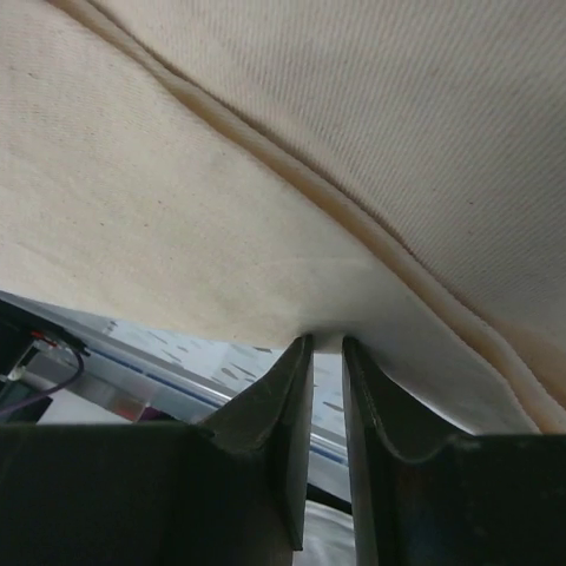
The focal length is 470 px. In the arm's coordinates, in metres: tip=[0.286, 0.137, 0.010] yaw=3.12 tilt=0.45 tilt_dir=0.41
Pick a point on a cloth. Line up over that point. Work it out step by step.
Cloth: pixel (452, 183)
Going straight down, the gripper lands at: (327, 346)
Gap right in the image ≈ 0.022 m
Gap up in the image ≈ 0.085 m
Image right, in the arm's axes = (cos(yaw), sin(yaw)) = (cos(3.12), sin(3.12)) = (-1.000, 0.022)
Image up, in the arm's axes = (-sin(yaw), cos(yaw)) = (-0.022, -1.000)
Move = gap right · image right + gap up · image up = 0.022 · (-1.000, 0.022) + 0.085 · (-0.022, -1.000) = (-0.024, -0.085) m
New position = tip + move = (0.286, 0.137) + (-0.024, -0.085) = (0.262, 0.052) m
Length of the move = √((-0.024)² + (-0.085)²) = 0.088 m
Lined up already (within 0.02 m)? 0.088 ≥ 0.02, so no
